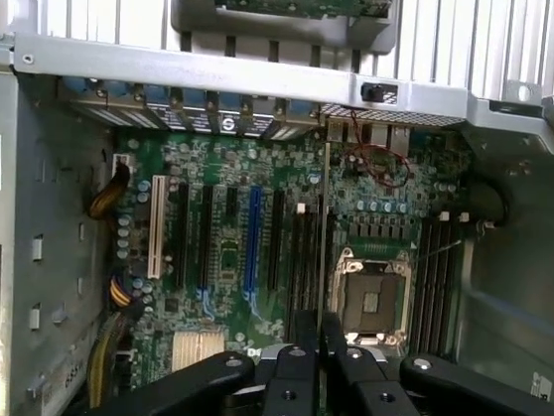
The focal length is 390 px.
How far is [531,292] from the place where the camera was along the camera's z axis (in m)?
0.293

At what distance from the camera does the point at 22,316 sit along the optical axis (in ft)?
0.650

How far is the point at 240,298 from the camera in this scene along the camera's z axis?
0.346m

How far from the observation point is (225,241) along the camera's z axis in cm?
34.2

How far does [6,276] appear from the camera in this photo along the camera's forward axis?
7.31 inches

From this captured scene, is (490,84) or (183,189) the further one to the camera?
(490,84)

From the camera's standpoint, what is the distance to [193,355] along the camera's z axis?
33.2 cm

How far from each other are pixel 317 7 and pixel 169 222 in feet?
0.718

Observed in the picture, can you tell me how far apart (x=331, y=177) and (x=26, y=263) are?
0.240 m

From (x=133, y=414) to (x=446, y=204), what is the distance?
34.9 cm

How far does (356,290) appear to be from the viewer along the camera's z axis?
360 mm

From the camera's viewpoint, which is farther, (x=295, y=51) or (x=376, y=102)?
(x=295, y=51)

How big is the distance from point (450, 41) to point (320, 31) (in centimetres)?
13.5

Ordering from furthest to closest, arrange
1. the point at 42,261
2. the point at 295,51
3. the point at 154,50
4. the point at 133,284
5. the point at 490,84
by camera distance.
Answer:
1. the point at 490,84
2. the point at 295,51
3. the point at 133,284
4. the point at 42,261
5. the point at 154,50

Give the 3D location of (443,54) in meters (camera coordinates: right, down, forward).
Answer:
(0.165, -0.153, 0.384)

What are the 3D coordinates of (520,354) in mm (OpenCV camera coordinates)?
(190, 115, 298)

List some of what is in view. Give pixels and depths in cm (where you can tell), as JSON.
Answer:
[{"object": "ram", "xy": [322, 256]}, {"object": "processor socket", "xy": [373, 301], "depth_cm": 36.3}]

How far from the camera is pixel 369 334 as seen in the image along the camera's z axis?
0.366 meters
